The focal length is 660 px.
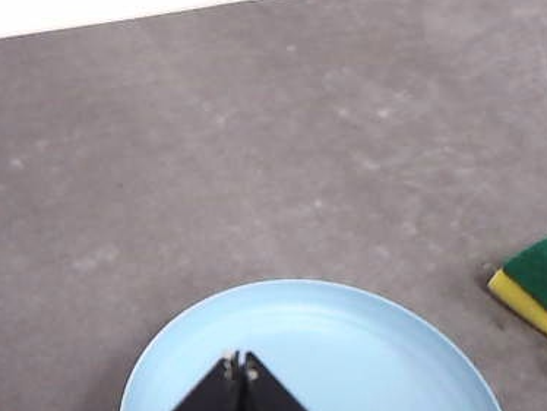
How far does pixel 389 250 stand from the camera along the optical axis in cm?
50.1

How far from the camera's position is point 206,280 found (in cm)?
45.6

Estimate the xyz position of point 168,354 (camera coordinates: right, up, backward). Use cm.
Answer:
(-6.1, -8.7, -38.0)

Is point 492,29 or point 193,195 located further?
point 492,29

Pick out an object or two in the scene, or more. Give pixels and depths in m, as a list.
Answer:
- plate (375, 386): 0.394 m

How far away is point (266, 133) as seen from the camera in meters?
0.609

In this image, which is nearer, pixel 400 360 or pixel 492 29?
pixel 400 360

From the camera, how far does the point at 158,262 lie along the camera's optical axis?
18.28 inches

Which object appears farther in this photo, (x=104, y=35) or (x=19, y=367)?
(x=104, y=35)

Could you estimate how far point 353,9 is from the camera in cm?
84.9

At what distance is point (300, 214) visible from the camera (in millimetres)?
523

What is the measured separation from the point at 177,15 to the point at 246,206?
363 mm

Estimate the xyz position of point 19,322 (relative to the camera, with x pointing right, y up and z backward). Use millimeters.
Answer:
(-160, -74, -409)

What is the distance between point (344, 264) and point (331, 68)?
0.995 ft

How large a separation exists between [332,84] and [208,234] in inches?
10.72

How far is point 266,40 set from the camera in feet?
2.502

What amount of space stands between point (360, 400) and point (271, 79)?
39.1 cm

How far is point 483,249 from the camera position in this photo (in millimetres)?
513
